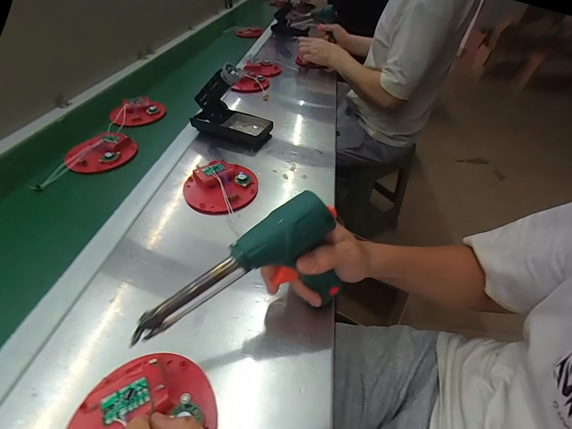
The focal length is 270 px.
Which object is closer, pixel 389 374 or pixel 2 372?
pixel 2 372

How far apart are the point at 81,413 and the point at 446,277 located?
16.58 inches

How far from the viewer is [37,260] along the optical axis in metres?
0.482

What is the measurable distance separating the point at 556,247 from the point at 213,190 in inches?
17.18

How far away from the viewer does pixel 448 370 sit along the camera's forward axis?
0.357 metres

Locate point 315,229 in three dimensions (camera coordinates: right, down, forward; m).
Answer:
(0.024, 0.012, 0.220)

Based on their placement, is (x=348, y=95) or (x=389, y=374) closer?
(x=389, y=374)

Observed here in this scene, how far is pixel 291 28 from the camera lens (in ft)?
4.141

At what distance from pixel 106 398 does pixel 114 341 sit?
6.6 centimetres

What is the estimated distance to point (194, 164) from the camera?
51.0 centimetres

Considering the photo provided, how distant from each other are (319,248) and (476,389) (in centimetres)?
27.2

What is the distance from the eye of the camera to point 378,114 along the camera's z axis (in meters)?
0.846

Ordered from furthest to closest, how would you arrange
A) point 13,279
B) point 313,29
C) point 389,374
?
point 313,29 > point 13,279 > point 389,374

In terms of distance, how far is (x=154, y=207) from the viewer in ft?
1.391

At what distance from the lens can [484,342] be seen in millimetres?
384

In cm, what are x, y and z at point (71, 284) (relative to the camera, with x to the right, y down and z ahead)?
(-26.0, 8.5, 32.6)

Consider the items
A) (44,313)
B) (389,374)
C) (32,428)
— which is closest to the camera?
(32,428)

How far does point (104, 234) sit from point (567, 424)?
0.534m

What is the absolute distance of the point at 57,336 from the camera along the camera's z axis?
28.6cm

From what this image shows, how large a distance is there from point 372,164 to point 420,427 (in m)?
0.803

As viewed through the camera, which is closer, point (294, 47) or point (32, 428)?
point (32, 428)

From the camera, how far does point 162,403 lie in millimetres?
227

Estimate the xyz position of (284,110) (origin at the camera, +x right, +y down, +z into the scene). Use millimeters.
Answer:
(-8, -464, 1199)
